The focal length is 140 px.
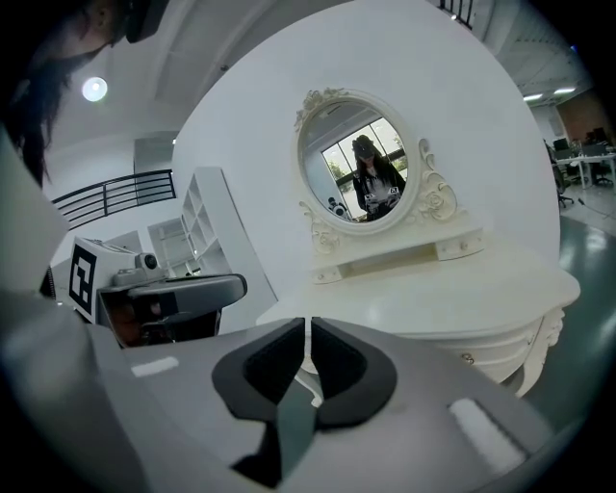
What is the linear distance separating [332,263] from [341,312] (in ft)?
0.808

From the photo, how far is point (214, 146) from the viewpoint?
3.601 ft

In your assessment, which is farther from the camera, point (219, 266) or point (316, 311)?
point (219, 266)

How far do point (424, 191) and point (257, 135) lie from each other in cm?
96.3

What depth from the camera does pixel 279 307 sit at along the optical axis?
629 millimetres

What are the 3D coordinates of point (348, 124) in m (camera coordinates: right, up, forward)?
(0.177, 0.527, 0.515)

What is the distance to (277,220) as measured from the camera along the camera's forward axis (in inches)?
35.94

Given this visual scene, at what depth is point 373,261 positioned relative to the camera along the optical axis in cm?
61.4

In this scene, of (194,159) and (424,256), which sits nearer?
(424,256)

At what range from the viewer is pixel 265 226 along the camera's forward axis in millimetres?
1011

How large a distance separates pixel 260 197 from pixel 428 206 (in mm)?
937

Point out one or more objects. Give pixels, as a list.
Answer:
- oval mirror (360,174)

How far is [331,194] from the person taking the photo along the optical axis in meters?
0.672

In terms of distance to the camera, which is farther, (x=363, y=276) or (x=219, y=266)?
(x=219, y=266)

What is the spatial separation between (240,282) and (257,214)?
98.1cm

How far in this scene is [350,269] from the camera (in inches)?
26.45

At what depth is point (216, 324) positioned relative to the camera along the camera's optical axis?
13.5cm

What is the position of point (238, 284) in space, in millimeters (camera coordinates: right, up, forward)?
(-64, -36, 124)
